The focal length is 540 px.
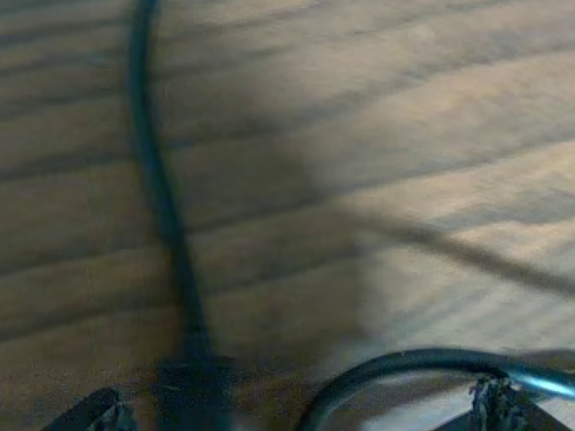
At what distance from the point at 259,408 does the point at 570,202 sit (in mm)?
98

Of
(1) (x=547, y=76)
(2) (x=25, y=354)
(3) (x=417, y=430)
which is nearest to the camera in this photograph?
(2) (x=25, y=354)

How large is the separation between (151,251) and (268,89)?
0.045m

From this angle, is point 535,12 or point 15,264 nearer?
point 15,264

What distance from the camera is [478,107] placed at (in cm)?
13.9

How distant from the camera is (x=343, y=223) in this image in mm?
125

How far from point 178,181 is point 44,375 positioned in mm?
46

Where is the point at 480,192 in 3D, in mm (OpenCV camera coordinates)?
(49, -6, 137)

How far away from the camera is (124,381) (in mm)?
109

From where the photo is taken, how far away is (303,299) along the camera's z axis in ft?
0.397

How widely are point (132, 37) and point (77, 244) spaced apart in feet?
0.148

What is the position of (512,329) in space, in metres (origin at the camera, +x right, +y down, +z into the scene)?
(0.057, 0.029, 0.135)

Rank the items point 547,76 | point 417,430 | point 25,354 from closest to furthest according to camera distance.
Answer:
1. point 25,354
2. point 417,430
3. point 547,76

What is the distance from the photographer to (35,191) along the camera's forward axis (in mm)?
108

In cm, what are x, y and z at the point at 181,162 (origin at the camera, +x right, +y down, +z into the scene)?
(-2.2, -1.1, 11.7)

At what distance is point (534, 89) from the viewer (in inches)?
5.71

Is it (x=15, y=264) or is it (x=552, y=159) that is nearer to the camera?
(x=15, y=264)

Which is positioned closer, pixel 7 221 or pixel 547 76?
pixel 7 221

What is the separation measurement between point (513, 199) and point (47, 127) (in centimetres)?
11.1

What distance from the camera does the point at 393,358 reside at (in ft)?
0.410

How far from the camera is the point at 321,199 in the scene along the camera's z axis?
0.409ft

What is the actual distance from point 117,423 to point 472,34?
0.124 m

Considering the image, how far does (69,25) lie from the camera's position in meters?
0.113
